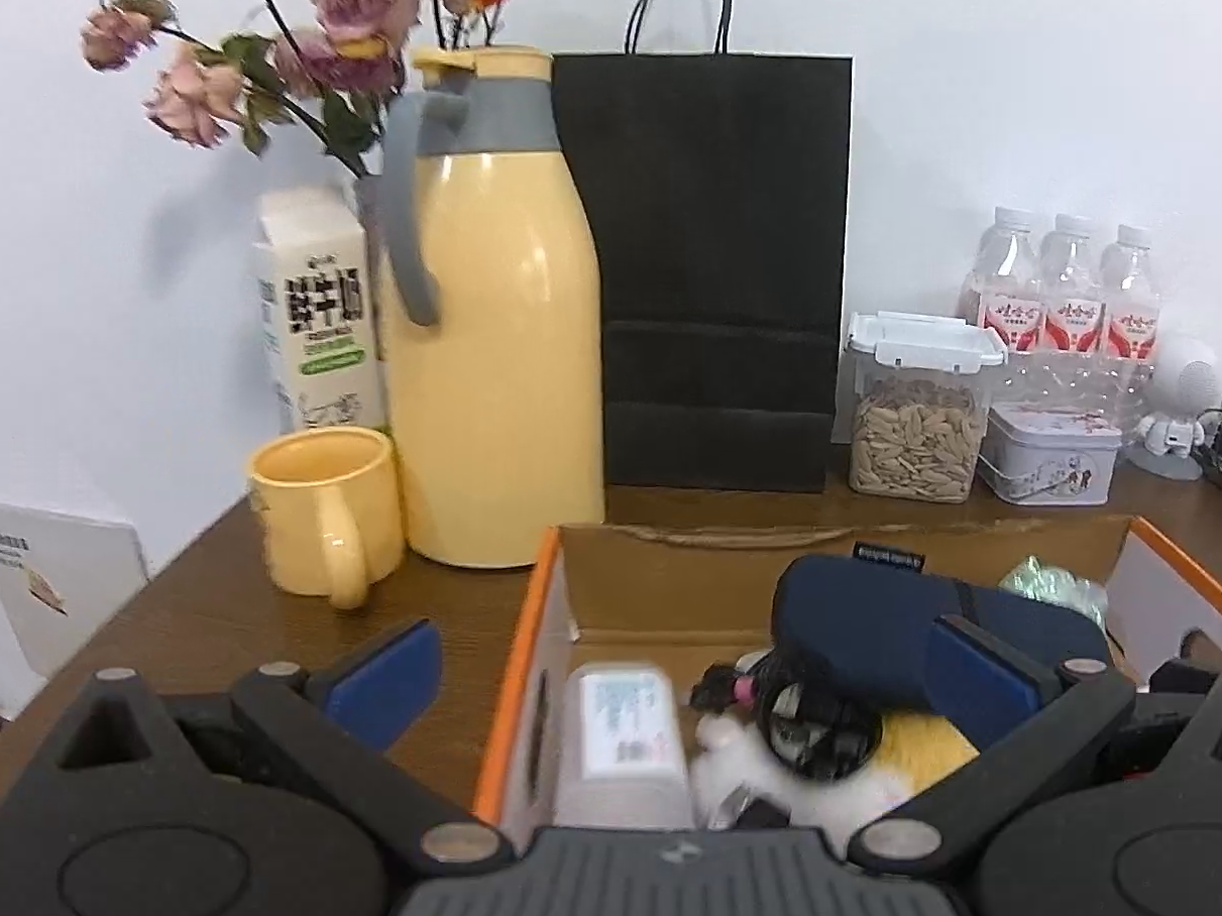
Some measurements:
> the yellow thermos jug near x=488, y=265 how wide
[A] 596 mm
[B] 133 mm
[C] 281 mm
B
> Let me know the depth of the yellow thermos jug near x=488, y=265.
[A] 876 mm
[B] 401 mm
B
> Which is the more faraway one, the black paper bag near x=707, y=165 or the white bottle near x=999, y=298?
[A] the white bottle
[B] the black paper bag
A
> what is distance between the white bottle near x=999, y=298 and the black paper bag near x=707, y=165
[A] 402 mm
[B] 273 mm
B
